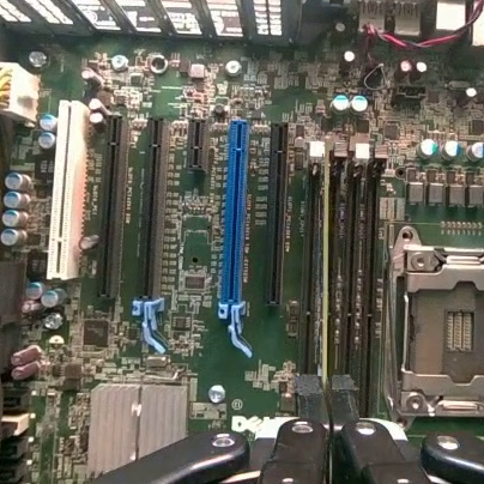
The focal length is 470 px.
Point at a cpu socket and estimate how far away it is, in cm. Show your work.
Location: (458, 328)
Edges: (459, 417), (467, 248)
Apparent size = sqrt((467 - 459)^2 + (417 - 248)^2) = 169 px
Real size ≈ 8.4 cm
Depth = focal length * real size / apparent size = 470 * 8.4 / 169 = 23.4 cm
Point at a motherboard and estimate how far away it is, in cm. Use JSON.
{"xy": [195, 80], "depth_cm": 24.4}
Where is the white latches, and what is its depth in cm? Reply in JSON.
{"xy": [316, 149], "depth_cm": 22.5}
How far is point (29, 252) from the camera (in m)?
0.235
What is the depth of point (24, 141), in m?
0.238
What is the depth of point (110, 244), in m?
0.228
